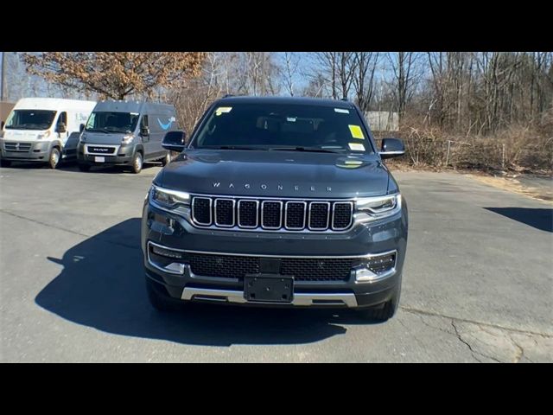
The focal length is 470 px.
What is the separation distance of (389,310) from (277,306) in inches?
42.9

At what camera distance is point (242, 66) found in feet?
105

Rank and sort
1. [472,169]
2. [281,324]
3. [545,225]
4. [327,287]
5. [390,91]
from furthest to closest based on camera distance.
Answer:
[390,91] → [472,169] → [545,225] → [281,324] → [327,287]

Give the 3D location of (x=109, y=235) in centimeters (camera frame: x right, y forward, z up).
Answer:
(-248, 697, -42)

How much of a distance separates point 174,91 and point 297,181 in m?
22.3

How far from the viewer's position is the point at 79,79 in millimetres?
21172

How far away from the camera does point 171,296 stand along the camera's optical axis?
3467mm

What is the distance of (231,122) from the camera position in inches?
194

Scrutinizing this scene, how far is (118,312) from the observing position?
419 cm

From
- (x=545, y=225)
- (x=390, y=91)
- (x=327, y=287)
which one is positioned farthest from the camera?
(x=390, y=91)

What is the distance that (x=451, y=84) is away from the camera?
29.9 meters

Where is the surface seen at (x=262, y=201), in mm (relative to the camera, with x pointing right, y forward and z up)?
(-100, 3291, 39)

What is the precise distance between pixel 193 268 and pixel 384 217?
1427 mm

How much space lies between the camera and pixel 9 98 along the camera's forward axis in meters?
49.8

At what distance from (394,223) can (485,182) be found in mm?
14935

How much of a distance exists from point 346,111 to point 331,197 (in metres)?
2.16

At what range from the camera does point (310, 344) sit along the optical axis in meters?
3.66

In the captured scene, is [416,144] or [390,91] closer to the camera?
[416,144]

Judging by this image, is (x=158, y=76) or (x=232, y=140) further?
(x=158, y=76)

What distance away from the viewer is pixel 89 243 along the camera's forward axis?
6551 millimetres

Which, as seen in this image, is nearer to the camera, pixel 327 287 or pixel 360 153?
pixel 327 287

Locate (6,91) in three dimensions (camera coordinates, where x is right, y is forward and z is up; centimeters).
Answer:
(-2799, 4875, 1205)

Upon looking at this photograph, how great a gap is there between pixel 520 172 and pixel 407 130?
5.23 meters
